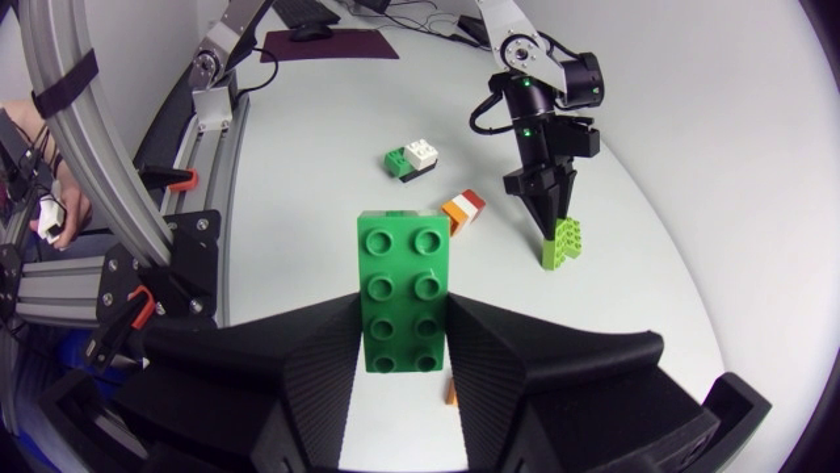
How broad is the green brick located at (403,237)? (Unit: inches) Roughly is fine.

about 1 inch

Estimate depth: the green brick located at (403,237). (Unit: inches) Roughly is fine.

about 4 inches

